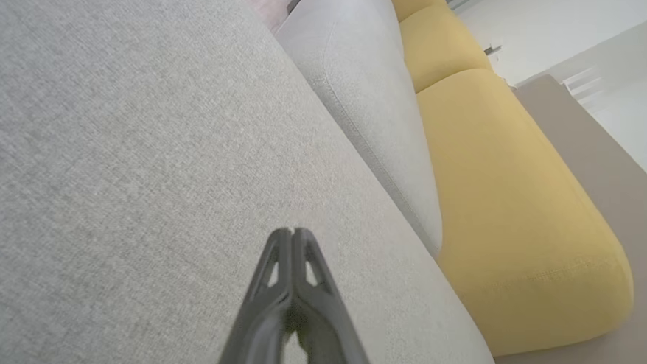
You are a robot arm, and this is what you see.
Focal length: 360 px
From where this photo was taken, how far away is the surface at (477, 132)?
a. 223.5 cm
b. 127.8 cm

b. 127.8 cm

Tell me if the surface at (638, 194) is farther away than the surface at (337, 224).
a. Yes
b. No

a. Yes

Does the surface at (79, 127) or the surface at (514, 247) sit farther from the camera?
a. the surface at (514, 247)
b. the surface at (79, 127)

a. the surface at (514, 247)

